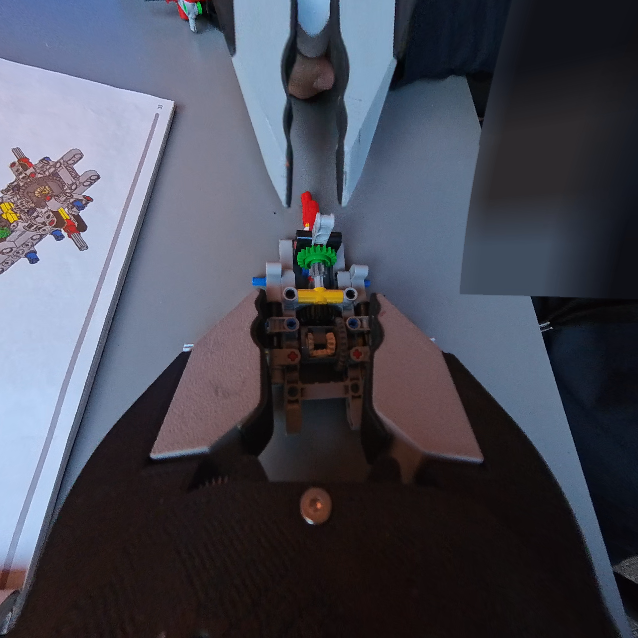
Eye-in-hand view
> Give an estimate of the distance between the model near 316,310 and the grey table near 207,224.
~8.9 cm
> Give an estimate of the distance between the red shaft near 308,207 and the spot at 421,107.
~18.0 cm
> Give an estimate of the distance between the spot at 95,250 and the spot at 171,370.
~10.5 cm
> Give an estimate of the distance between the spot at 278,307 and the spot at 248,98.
~9.7 cm
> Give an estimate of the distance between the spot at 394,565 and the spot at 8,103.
~27.6 cm
